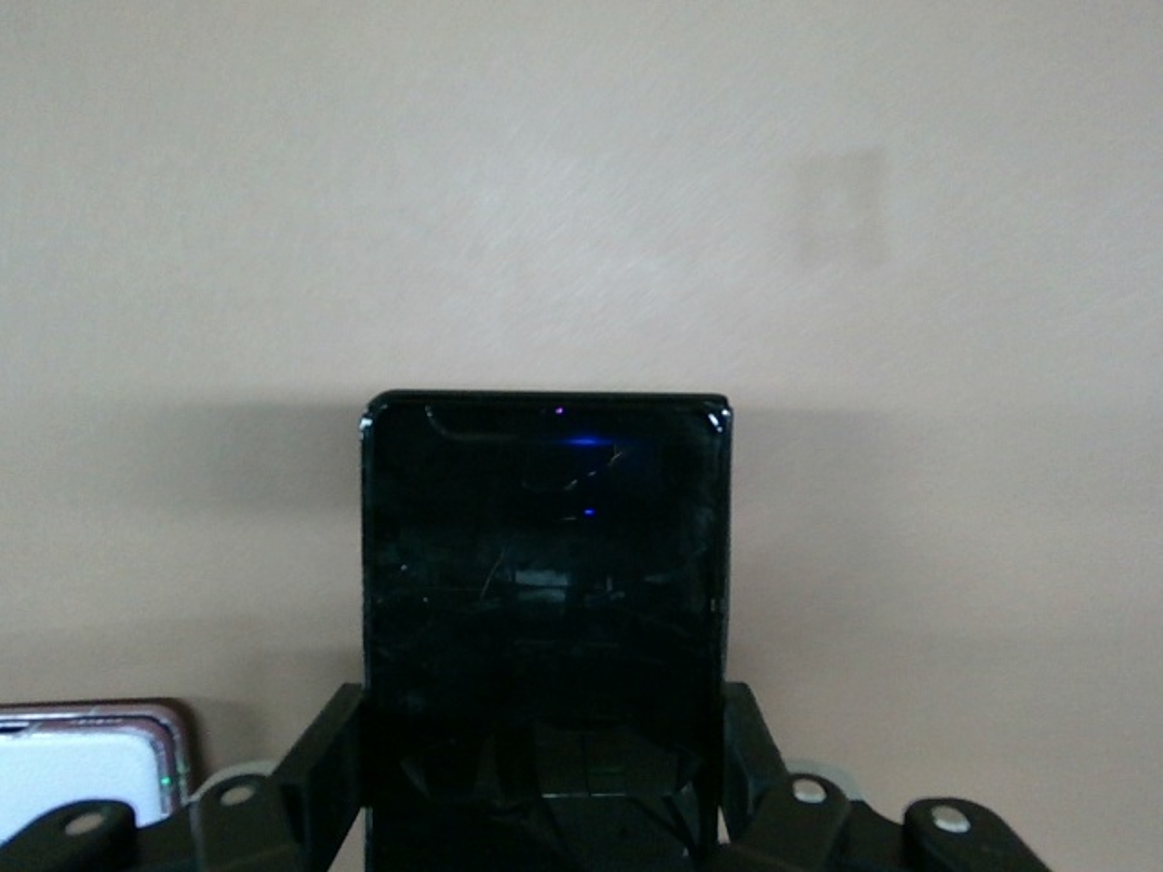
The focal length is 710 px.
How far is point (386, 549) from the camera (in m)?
0.13
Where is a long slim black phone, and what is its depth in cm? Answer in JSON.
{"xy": [547, 527], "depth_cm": 12.9}
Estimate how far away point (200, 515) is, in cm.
18.5
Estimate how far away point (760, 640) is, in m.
0.20
